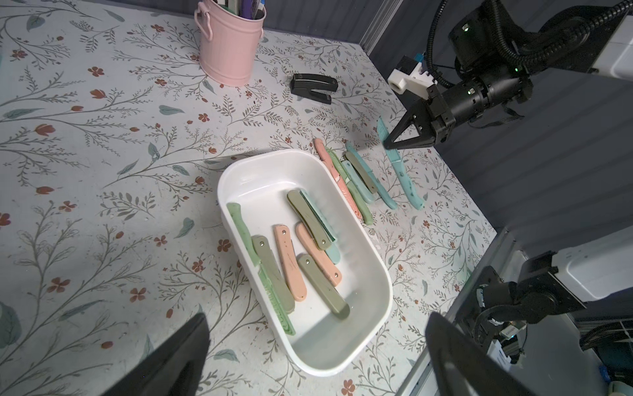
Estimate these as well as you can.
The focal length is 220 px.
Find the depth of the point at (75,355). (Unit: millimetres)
The camera sees the point at (75,355) at a depth of 192 mm.
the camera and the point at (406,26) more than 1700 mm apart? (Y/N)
N.
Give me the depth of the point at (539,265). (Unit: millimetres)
In camera coordinates, the point at (539,265) has a depth of 366 mm.
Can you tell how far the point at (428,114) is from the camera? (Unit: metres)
The point at (428,114) appears at a camera distance of 0.360 m.
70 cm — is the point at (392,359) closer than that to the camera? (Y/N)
Y.
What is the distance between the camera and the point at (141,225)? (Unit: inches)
Seen from the camera, the point at (141,225) lies at a depth of 10.0 in.
